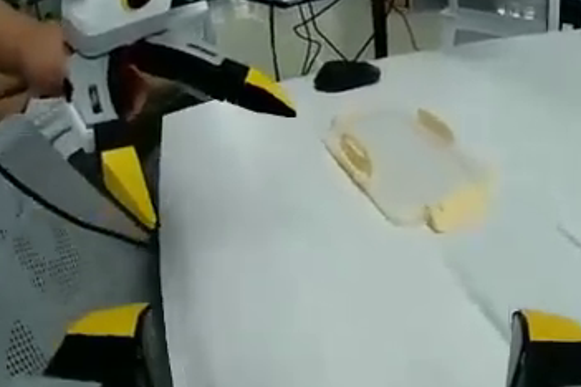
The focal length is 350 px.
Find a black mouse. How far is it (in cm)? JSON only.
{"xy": [341, 75], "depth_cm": 51.1}
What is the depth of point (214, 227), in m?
0.291
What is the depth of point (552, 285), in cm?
19.8
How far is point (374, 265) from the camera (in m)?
0.243
